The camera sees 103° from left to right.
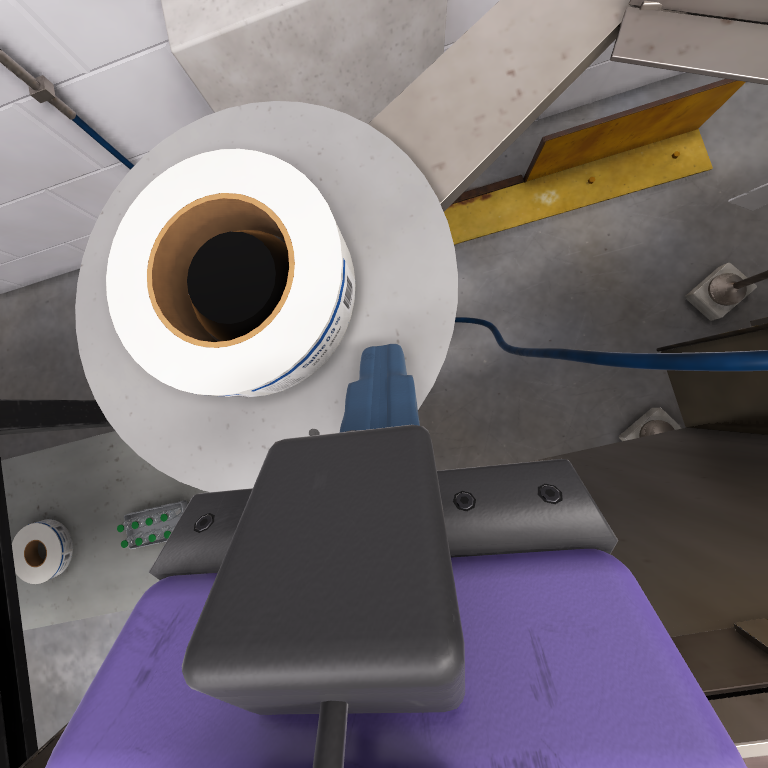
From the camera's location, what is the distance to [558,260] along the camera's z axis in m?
1.068

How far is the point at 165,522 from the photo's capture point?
911 millimetres

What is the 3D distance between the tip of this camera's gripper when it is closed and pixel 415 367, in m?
0.023

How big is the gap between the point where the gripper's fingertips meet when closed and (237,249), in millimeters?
105

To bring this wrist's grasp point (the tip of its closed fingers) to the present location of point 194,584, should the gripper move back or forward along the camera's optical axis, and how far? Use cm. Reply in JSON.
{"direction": "back", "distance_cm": 9.8}

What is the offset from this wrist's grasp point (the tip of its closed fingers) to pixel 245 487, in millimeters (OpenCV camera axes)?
(-84, 70, 22)

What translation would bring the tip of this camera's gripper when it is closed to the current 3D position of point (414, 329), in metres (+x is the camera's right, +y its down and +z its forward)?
(0.017, -0.023, 0.016)

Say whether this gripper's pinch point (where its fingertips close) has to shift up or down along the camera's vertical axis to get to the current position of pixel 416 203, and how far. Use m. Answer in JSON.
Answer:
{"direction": "up", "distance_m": 0.099}

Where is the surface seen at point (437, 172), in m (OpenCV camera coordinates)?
(0.034, -0.134, 0.191)

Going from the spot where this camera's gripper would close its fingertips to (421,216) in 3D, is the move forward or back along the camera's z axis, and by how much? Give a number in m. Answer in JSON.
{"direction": "forward", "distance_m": 0.020}

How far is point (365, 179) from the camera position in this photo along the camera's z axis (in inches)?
7.21

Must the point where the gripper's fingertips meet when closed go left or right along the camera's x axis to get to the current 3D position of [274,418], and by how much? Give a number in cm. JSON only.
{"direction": "left", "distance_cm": 6.6}

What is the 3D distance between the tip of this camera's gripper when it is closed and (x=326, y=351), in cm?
3.6

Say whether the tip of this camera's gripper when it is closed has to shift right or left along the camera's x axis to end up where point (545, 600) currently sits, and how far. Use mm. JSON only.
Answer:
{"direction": "right", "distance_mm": 25}

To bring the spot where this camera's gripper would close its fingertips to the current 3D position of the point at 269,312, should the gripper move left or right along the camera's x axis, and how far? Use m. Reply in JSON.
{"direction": "left", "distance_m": 0.064}

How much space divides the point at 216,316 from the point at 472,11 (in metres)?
1.092

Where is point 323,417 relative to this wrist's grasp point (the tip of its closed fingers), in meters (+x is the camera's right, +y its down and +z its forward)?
(-0.036, 0.028, 0.019)

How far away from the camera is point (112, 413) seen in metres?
0.193

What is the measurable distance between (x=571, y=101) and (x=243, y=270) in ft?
4.876

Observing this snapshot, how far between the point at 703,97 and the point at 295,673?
1.574m
